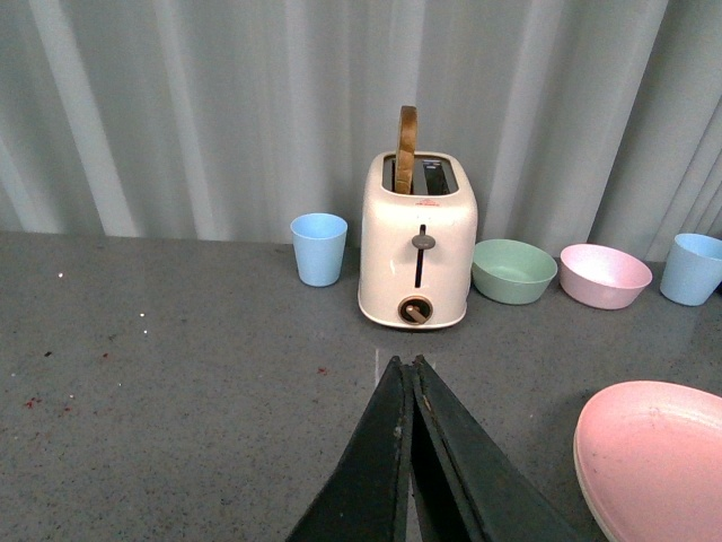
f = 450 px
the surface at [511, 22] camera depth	55.7 cm
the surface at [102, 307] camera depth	58.3 cm
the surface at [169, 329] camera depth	55.1 cm
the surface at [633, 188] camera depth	66.5 cm
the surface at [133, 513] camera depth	35.2 cm
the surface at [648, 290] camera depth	66.4 cm
